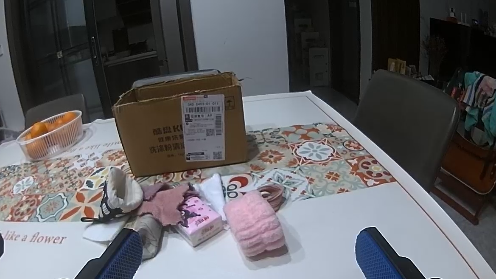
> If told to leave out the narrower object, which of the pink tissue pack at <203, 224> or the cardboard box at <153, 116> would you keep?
The cardboard box.
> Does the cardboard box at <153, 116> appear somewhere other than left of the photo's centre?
No.
